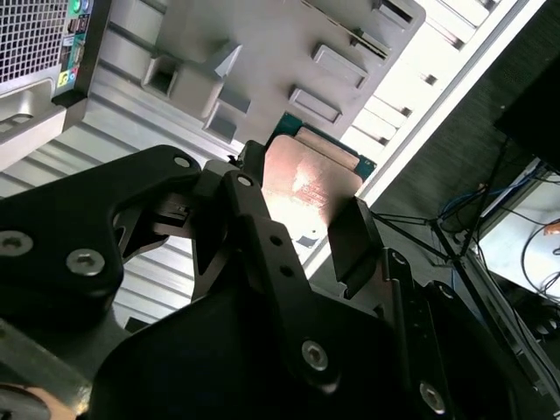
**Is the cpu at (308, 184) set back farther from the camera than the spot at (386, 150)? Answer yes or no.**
no

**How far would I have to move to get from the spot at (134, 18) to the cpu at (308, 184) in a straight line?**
304 mm

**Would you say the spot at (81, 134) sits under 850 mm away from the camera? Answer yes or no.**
yes

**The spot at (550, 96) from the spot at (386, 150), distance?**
Somewhere around 1017 mm.

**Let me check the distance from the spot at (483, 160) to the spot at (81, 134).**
About 1349 mm.

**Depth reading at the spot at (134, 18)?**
Looks like 339 mm.

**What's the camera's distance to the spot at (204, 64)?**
It's roughly 241 mm from the lens.

